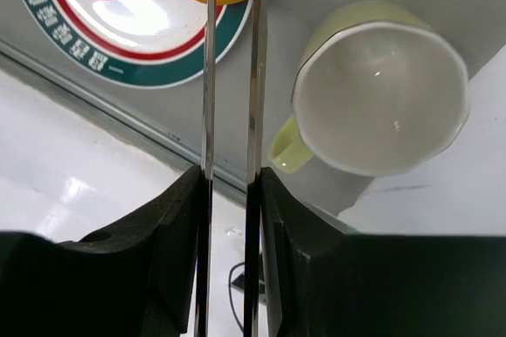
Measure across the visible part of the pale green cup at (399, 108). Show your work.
Actual size ≈ 8.2 cm
Edges: (298, 74), (460, 129)
Size in pixels = √((460 − 298)² + (129 − 74)²) = 171 px
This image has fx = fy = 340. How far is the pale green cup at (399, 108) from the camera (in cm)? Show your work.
Distance = focal length × actual size ÷ size in pixels = 340 × 8.2 ÷ 171 = 16.3 cm
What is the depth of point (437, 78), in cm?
15.7
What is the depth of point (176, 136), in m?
0.34
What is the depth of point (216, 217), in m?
0.38
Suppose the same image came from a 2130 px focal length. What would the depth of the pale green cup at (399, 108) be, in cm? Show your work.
Distance = focal length × actual size ÷ size in pixels = 2130 × 8.2 ÷ 171 = 102.1 cm
